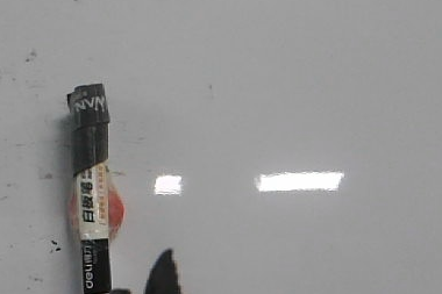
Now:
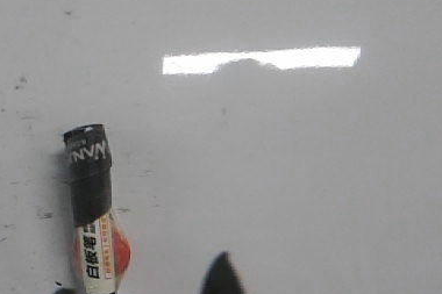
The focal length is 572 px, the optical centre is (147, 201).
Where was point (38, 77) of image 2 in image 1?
[47, 52]
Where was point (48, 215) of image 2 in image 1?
[48, 176]
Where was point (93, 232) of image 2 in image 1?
[90, 178]
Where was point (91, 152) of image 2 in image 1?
[91, 103]
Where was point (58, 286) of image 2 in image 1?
[54, 245]
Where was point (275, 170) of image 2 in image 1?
[258, 140]
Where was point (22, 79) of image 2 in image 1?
[32, 53]
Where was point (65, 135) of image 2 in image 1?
[68, 96]
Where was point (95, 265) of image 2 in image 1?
[91, 210]
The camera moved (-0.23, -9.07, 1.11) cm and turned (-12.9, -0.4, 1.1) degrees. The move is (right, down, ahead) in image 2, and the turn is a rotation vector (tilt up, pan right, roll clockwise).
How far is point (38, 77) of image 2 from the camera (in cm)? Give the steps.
Same point in image 1: (47, 52)
Lens distortion: small
With the camera's turn undone = (47, 52) rotated by (12.9, 0.4, -1.1) degrees = (38, -94)
Parallax in y = -94 - 77 = -171 px
Pixels from centre = -94 - 201 = -295 px
Depth = (focal length × move down - pixels from centre × move ahead) / parallax = (572 × (-9.07) - (-295) × 1.11) / (-171) = (-5188.04 - (-327.45)) / (-171) = -4860.59 / (-171) = 28.4 cm
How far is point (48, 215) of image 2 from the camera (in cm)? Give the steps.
Same point in image 1: (48, 176)
Lens distortion: small
With the camera's turn undone = (48, 176) rotated by (12.9, 0.4, -1.1) degrees = (47, 46)
Parallax in y = 46 - 215 = -169 px
Pixels from centre = 46 - 201 = -155 px
Depth = (focal length × move down - pixels from centre × move ahead) / parallax = (572 × (-9.07) - (-155) × 1.11) / (-169) = (-5188.04 - (-172.05)) / (-169) = -5015.99 / (-169) = 29.7 cm
